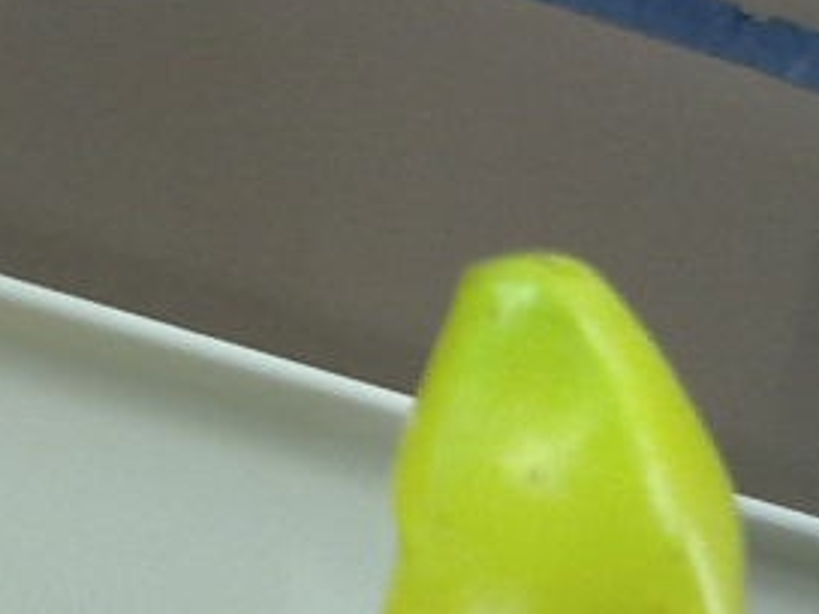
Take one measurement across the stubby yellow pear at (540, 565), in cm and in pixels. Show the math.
Physical size ~ 3.3 cm
Edge pixels: (398, 565), (742, 565)
Apparent size = 742 - 398 = 344 px
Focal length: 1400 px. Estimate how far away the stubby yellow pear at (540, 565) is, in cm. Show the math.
Distance from the camera = focal length * physical size / apparent size = 1400 * 3.3 / 344 = 13.4 cm
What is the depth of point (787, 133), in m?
0.212
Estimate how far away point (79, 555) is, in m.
0.187
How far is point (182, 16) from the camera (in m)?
0.203
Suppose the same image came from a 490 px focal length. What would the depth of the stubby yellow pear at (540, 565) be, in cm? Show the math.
Distance from the camera = focal length * physical size / apparent size = 490 * 3.3 / 344 = 4.7 cm
